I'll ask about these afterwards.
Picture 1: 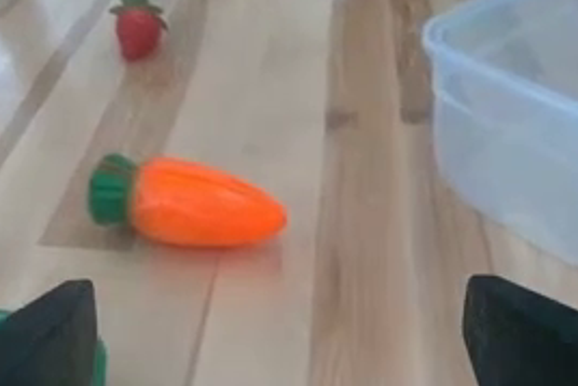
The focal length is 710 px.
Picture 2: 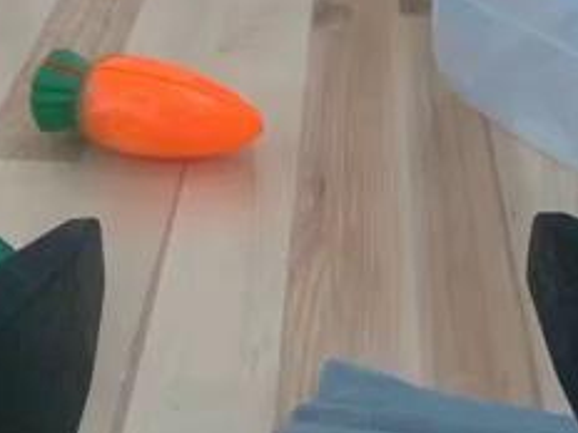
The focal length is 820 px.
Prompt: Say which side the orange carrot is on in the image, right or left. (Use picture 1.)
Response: Left

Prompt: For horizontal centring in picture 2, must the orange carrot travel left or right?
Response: Right

